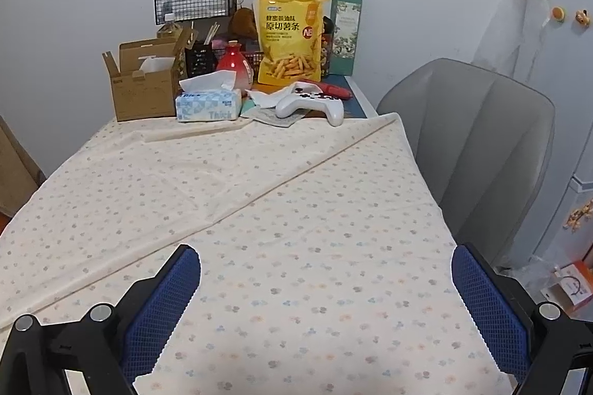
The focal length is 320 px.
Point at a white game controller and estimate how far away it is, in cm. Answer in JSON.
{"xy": [331, 106], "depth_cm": 69.1}
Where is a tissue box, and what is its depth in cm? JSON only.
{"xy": [220, 103], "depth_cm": 64.6}
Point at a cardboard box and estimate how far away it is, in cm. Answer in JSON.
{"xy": [139, 94], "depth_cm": 63.9}
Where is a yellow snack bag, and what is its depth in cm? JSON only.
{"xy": [291, 24], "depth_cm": 85.1}
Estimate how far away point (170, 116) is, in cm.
67.6
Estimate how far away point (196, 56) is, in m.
0.902
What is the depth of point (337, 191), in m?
0.486
